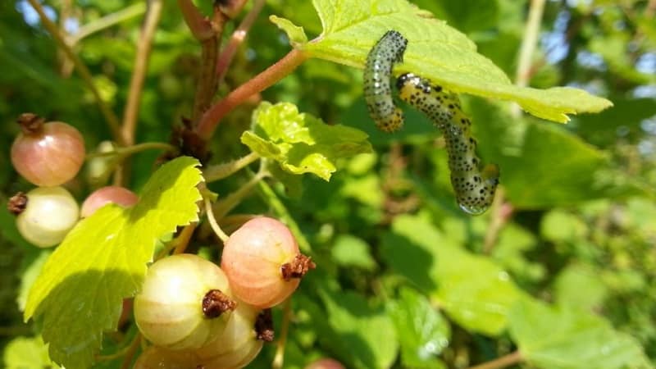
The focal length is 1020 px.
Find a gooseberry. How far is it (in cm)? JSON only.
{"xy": [183, 302], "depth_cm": 10.2}
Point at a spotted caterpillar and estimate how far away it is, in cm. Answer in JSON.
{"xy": [457, 142], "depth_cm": 12.1}
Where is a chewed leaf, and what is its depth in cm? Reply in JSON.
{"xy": [302, 139], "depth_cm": 11.9}
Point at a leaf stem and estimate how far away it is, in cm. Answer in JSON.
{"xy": [247, 91], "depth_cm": 11.4}
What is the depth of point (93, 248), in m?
0.111
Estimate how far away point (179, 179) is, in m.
0.110
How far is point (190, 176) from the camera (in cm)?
11.0
